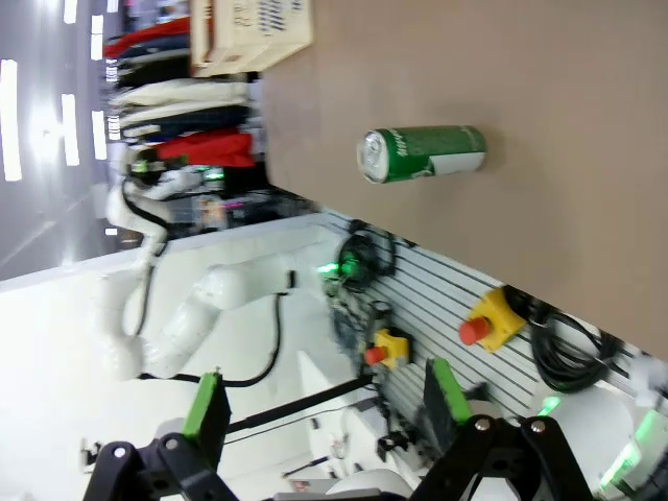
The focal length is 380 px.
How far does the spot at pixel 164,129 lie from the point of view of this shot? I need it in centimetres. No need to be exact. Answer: 183
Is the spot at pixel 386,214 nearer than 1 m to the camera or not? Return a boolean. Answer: True
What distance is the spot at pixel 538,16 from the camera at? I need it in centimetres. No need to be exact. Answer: 26
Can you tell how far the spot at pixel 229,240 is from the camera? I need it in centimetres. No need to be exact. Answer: 205
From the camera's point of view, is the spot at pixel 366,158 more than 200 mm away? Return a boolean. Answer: True
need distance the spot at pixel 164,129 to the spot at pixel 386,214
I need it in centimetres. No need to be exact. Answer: 172
